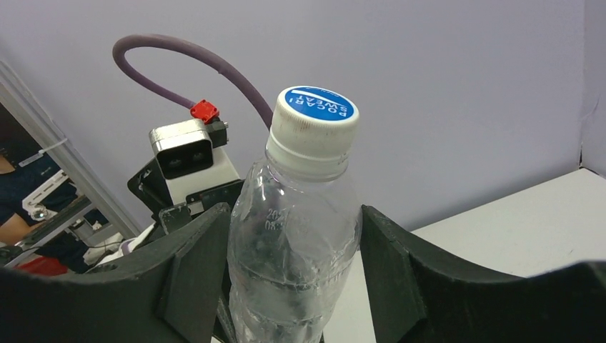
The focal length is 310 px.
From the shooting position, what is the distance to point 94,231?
79.5cm

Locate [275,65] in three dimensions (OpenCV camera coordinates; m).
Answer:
(-0.047, -0.195, 0.573)

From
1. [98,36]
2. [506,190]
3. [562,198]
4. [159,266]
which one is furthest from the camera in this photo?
[506,190]

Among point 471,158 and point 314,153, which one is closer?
point 314,153

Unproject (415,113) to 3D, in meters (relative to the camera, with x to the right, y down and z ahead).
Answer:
(0.237, -0.120, 0.640)

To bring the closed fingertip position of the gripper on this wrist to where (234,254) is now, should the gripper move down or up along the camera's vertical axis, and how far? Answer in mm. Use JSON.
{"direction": "down", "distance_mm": 19}

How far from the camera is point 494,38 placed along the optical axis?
0.580 metres

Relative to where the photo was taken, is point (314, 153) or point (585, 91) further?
point (585, 91)

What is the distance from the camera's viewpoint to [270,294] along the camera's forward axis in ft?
0.456

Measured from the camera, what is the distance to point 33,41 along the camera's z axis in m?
0.523

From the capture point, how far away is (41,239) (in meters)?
0.688

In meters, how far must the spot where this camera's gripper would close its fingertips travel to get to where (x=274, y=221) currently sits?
0.025

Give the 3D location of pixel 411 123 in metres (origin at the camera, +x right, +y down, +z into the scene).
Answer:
(0.234, -0.099, 0.651)

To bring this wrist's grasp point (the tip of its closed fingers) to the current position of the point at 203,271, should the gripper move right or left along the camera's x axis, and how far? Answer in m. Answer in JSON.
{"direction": "left", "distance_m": 0.030}

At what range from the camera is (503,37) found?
581 millimetres

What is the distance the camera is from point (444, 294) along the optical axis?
2.43 inches

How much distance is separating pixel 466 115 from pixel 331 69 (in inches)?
12.16

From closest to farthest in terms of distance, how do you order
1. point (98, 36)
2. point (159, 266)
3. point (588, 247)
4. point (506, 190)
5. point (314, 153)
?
point (159, 266), point (314, 153), point (98, 36), point (588, 247), point (506, 190)

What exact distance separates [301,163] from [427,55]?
569mm

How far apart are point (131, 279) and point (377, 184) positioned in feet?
2.259

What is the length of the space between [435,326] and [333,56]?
56.4cm

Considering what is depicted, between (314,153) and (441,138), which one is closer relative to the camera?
(314,153)

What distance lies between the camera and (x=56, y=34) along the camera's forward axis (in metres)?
0.520

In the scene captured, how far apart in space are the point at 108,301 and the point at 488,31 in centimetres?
70.7

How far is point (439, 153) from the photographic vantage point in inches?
27.18

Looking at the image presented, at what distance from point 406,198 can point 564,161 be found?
0.385 m

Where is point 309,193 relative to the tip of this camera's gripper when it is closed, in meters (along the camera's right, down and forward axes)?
(0.007, -0.009, -0.026)
